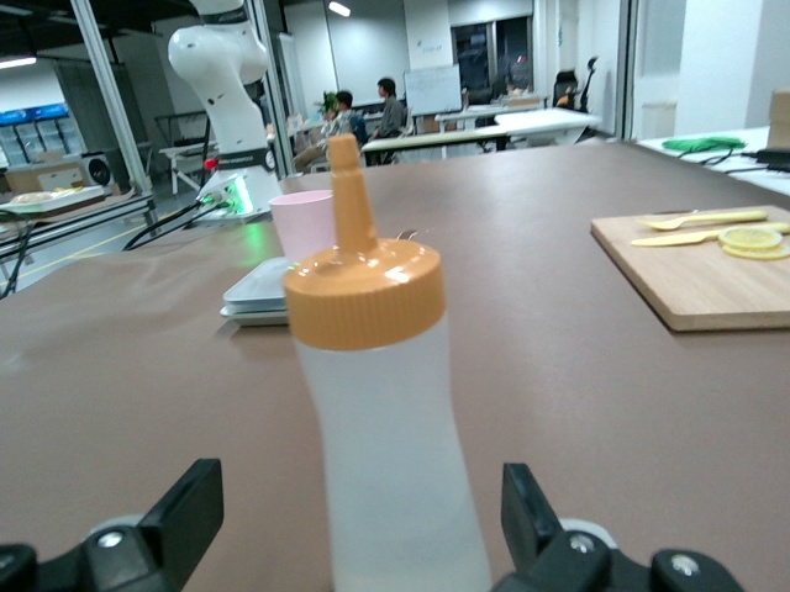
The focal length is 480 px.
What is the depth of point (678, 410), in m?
0.308
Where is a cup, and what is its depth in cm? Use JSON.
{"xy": [303, 222], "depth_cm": 50.6}
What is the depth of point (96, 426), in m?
0.373
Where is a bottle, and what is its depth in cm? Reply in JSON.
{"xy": [385, 407], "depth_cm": 14.6}
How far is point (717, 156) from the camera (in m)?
1.156
